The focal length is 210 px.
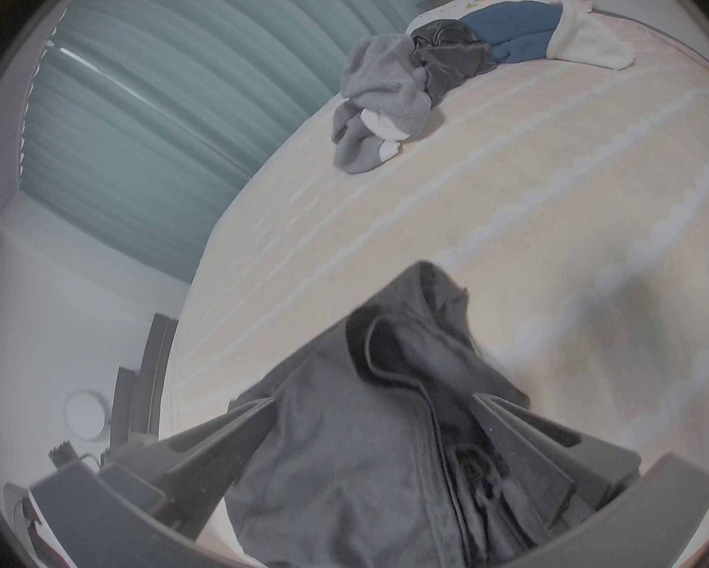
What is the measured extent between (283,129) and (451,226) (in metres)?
1.478

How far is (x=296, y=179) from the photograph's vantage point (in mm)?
453

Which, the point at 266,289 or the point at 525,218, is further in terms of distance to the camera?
the point at 266,289

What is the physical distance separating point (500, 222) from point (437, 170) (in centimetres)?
9.2

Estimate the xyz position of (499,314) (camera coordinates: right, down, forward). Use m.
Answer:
(0.083, 0.017, 0.106)

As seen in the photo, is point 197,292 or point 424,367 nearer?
point 424,367

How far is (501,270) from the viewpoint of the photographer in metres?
0.115

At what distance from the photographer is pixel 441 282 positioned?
131 millimetres

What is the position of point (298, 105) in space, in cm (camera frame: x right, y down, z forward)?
(-35.0, -106.9, 105.9)

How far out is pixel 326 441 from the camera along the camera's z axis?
117 millimetres

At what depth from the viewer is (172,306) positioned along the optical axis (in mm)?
1956

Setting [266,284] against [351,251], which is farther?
[266,284]

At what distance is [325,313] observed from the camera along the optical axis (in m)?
0.201

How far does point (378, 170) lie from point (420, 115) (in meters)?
0.081

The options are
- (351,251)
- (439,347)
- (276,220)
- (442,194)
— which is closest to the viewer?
(439,347)

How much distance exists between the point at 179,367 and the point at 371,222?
0.763 metres

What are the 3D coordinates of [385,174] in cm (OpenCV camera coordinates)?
(3.5, -12.7, 23.4)

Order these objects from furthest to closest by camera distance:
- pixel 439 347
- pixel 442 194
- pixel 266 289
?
pixel 266 289 → pixel 442 194 → pixel 439 347

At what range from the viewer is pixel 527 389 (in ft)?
0.266

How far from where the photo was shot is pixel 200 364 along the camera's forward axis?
1.344 feet

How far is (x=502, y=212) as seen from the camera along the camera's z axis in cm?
12.7

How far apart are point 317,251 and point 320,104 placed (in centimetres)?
133.4

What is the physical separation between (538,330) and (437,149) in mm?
200
